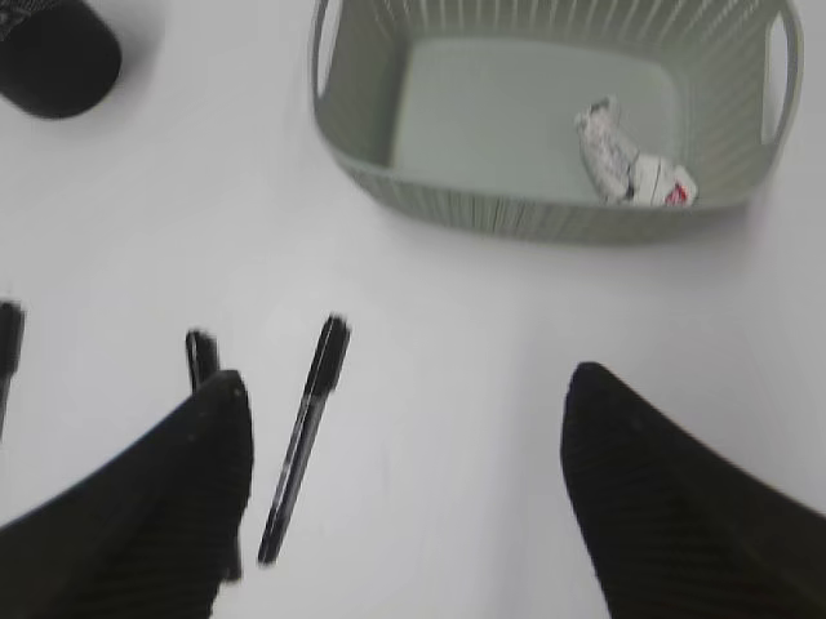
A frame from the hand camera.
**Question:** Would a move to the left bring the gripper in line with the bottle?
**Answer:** yes

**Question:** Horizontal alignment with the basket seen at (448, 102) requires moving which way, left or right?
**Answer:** right

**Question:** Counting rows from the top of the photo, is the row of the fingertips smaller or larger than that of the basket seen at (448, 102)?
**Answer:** larger

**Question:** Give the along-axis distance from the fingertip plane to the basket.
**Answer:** 0.276 m

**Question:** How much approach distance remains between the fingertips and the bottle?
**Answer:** 0.284 m

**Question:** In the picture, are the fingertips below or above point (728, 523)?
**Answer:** above

